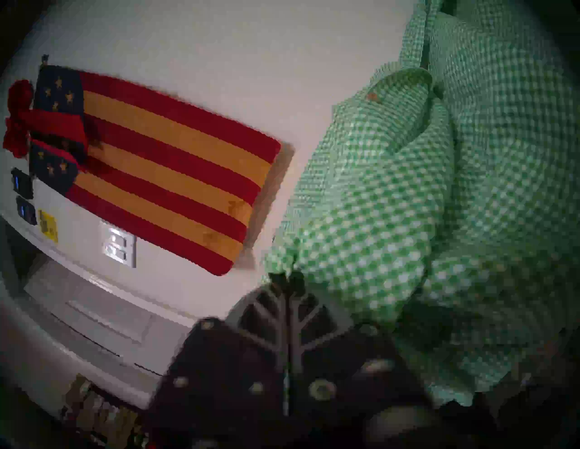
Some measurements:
### What distance separates the point at (84, 157) from the camera?
roughly 44.4 cm

### What distance separates the point at (380, 32) from the camera?
roughly 32.5 cm

### What distance separates the point at (85, 142) from the camera?
roughly 42.3 cm

### What distance separates the point at (264, 129) from the camera?
roughly 41.5 cm

### What distance separates the point at (185, 243) from the camera?
roughly 51.6 cm

### What distance separates the point at (298, 95) from the camera?
roughly 38.5 cm

### What's the distance to the point at (253, 235) from the camera position?
roughly 51.4 cm

